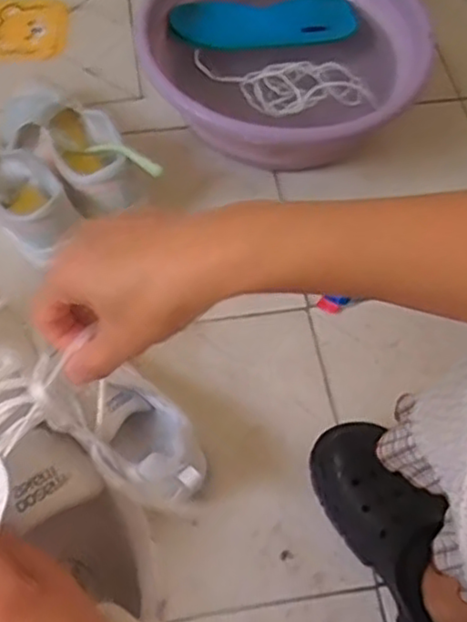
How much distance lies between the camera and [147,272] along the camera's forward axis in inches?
12.12

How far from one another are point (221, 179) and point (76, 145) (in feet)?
0.67

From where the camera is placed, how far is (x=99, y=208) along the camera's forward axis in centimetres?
80.5

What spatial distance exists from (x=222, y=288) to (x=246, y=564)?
46.9 cm

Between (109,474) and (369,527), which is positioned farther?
(369,527)

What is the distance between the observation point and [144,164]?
0.76 m

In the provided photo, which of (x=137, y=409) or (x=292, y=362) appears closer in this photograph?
(x=137, y=409)

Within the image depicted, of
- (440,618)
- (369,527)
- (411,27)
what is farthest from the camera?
(411,27)

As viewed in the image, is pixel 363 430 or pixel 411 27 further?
pixel 411 27

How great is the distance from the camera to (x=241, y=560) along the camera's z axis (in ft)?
2.29

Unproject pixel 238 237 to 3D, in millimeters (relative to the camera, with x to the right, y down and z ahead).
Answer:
(2, -32, 293)

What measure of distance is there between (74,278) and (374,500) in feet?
1.44

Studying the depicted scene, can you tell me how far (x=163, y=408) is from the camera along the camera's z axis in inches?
27.34

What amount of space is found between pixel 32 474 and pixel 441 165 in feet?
2.58

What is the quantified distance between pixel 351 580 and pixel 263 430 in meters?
0.17

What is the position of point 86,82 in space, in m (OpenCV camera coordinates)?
(-0.216, -0.333, 0.956)

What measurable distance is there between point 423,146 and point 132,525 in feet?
2.52

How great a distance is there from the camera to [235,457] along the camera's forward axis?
768 millimetres

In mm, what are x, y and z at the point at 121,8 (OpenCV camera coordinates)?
(-181, -487, 1045)

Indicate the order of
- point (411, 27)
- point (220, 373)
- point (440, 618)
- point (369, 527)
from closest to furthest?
point (440, 618) → point (369, 527) → point (220, 373) → point (411, 27)

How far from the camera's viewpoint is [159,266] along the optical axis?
1.002ft

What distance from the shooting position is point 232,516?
710 mm

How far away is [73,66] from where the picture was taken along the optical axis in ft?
3.18
